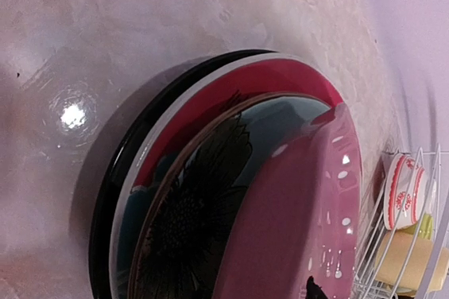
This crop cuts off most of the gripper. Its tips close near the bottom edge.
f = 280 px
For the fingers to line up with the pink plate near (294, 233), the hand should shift 9 millimetres right.
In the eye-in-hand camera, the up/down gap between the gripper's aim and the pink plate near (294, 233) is 40 millimetres up.
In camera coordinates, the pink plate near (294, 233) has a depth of 68 millimetres.
